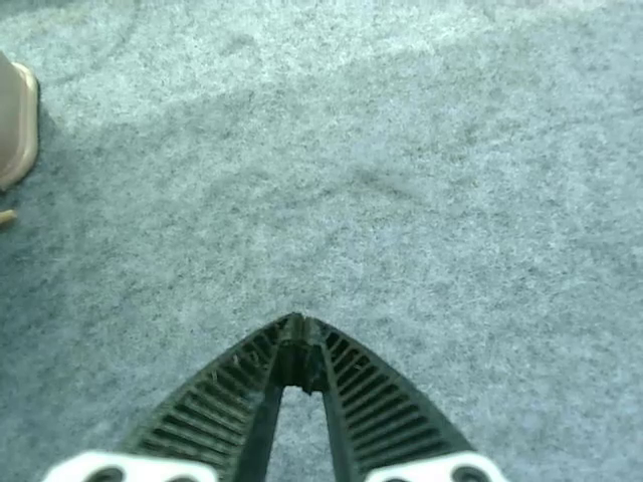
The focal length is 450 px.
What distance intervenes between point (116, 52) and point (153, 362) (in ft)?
0.52

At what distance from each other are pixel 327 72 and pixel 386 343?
0.13 m

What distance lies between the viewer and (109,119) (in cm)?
20.7

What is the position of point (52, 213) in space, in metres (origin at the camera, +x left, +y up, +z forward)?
(0.115, 0.012, 0.187)

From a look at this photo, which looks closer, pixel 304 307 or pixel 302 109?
pixel 304 307

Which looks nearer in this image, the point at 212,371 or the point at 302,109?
the point at 212,371

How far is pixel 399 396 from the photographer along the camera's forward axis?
0.10 metres

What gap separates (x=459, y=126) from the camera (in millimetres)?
199

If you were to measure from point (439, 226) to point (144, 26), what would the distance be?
0.18m

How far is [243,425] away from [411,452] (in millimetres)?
32

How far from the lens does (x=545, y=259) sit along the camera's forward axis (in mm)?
172

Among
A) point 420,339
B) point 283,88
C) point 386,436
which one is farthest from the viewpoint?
point 283,88

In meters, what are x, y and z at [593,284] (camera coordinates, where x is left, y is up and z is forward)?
(-0.096, -0.016, 0.167)

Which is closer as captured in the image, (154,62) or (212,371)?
(212,371)

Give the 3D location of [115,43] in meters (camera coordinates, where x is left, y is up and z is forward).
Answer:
(0.109, 0.099, 0.228)

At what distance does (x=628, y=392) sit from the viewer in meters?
0.15

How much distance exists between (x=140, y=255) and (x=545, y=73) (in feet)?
0.64

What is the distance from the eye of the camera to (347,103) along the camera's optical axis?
0.21 metres

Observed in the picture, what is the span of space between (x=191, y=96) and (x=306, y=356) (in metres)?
0.15

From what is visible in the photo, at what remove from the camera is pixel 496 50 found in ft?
0.71

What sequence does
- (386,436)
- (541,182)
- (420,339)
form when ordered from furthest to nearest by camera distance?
1. (541,182)
2. (420,339)
3. (386,436)

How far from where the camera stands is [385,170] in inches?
7.49

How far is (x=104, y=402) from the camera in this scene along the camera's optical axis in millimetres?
154
